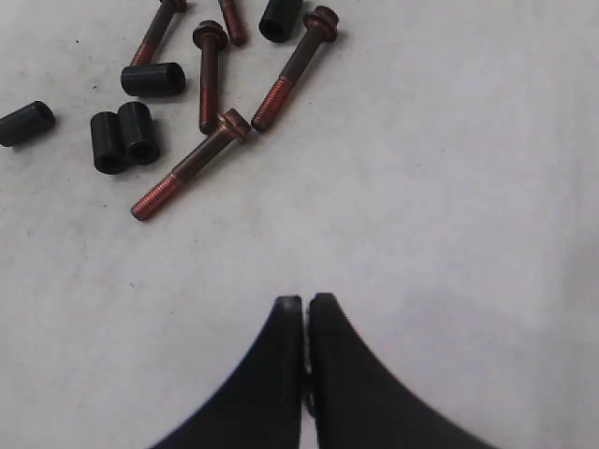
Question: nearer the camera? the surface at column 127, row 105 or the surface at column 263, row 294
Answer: surface at column 263, row 294

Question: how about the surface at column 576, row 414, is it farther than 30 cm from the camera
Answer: No.

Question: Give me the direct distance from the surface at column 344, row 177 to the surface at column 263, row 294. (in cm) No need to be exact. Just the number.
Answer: 6

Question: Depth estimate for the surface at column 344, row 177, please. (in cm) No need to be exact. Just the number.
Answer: 21

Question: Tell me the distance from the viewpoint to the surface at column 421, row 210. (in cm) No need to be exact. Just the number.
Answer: 19

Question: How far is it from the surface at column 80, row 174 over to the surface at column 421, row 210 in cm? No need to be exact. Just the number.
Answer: 19

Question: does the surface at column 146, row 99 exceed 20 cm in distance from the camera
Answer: Yes.

